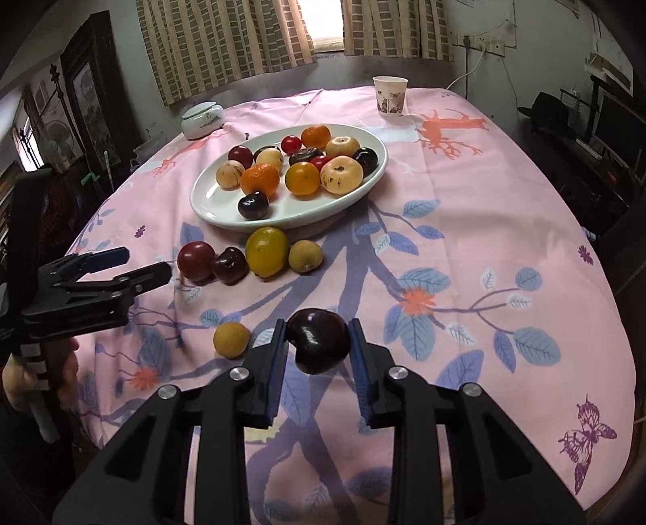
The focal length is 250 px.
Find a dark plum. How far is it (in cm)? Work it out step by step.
Position in the image: (318, 341)
Endpoints: (295, 347), (347, 327)
Apparent size = √((347 - 295)² + (347 - 327)²) = 56 px
Actual size ≈ 2.6 cm
Depth = focal length × actual size / apparent size = 250 × 2.6 / 56 = 11.6 cm
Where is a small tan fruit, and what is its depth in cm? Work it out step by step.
Position in the image: (305, 255)
Endpoints: (288, 262), (322, 250)
Apparent size = √((322 - 288)² + (262 - 250)²) = 36 px
Actual size ≈ 3.0 cm
Depth = focal length × actual size / apparent size = 250 × 3.0 / 36 = 20.8 cm
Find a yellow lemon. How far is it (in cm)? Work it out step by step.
Position in the image: (266, 250)
Endpoints: (267, 227), (267, 278)
Apparent size = 278 - 227 = 51 px
Actual size ≈ 4.3 cm
Depth = focal length × actual size / apparent size = 250 × 4.3 / 51 = 21.1 cm
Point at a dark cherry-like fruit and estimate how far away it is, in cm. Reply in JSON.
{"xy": [229, 265], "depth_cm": 20.9}
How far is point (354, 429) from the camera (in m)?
0.125
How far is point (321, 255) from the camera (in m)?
0.206
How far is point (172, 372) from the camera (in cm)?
16.2
